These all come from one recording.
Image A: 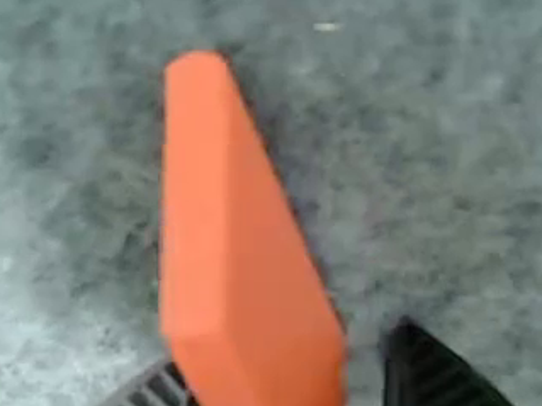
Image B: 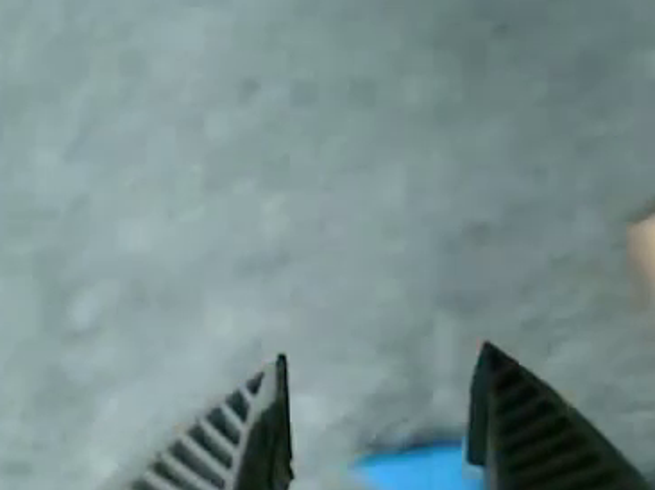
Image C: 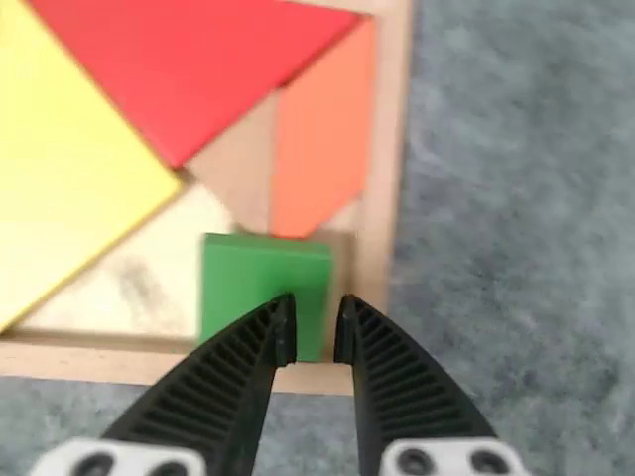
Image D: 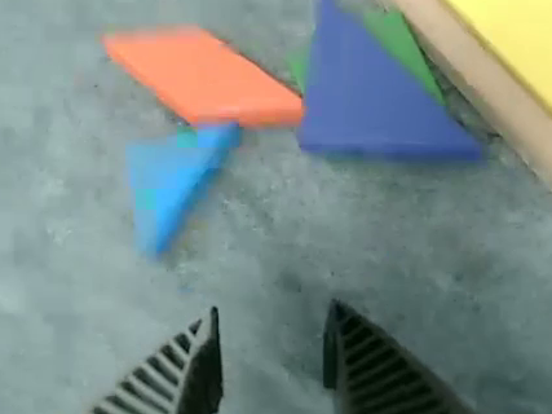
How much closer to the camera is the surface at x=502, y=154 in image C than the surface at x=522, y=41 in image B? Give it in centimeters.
4.9 cm
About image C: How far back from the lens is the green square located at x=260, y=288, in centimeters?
13.2 cm
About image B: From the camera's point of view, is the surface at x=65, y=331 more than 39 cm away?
nope
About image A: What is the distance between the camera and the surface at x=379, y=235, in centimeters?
10.8 cm
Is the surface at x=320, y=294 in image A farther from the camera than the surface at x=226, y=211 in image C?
nope
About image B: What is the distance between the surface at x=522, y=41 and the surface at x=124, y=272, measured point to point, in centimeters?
11.5 cm
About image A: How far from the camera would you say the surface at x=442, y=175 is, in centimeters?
10.5 cm
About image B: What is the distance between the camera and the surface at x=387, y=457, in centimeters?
21.7 cm
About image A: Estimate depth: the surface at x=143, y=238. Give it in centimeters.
10.8 cm
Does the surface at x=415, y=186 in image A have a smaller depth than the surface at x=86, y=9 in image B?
yep
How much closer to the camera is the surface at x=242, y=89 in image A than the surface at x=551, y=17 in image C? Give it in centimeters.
4.7 cm
